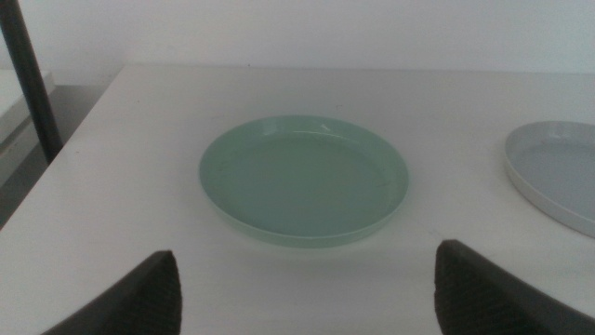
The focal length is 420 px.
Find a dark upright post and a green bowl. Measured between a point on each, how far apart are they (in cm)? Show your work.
Dark upright post: at (28, 78), depth ≈ 36.3 cm
Green bowl: at (304, 177), depth ≈ 38.2 cm
Gap across the image ≈ 25.2 cm
Depth gap = 38.2 − 36.3 = 1.9 cm
Straight-line distance = √(gap across the image² + depth gap²) = √(25.2² + 1.9²) = 25.3 cm
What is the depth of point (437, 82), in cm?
58.5
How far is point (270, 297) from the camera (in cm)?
27.4
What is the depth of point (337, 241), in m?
0.307
